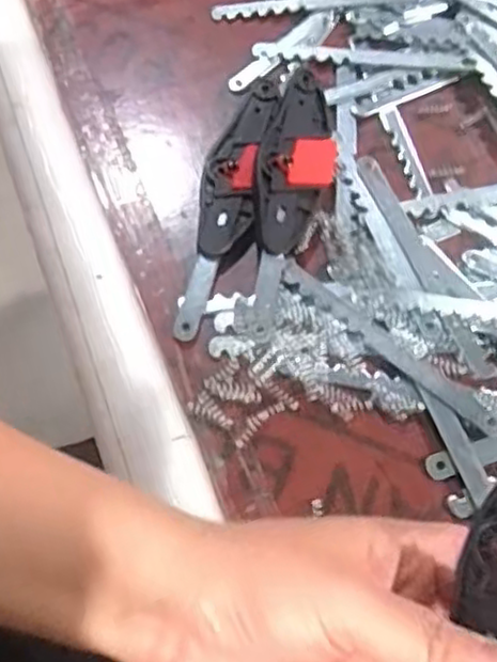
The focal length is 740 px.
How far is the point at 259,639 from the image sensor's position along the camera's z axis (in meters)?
0.247

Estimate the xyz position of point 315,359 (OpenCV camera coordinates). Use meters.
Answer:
(0.036, 0.014, 0.399)

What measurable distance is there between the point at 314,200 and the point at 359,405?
11.9 centimetres

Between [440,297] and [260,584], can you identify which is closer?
[260,584]

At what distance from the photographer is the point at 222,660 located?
257mm

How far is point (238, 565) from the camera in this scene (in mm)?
255

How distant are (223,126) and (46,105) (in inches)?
4.41

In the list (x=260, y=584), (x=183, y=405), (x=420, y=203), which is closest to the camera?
(x=260, y=584)

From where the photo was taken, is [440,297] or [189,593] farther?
[440,297]

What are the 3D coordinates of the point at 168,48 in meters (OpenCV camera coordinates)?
(-0.054, -0.190, 0.479)

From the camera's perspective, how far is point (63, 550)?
0.278 meters

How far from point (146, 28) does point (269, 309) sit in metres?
0.224

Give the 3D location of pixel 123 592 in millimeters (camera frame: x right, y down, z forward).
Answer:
(-43, 89, 267)

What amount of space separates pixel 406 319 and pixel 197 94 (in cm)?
19.9

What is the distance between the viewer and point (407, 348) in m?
0.400

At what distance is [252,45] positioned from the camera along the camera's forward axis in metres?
0.475

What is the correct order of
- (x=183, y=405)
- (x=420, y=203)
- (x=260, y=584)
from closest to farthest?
(x=260, y=584), (x=183, y=405), (x=420, y=203)

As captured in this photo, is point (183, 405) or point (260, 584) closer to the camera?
point (260, 584)

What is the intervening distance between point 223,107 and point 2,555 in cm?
29.6

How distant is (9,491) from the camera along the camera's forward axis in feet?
0.940

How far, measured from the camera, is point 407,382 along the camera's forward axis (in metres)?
0.397

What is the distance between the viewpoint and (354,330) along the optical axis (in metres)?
0.403

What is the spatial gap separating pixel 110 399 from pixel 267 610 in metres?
0.165
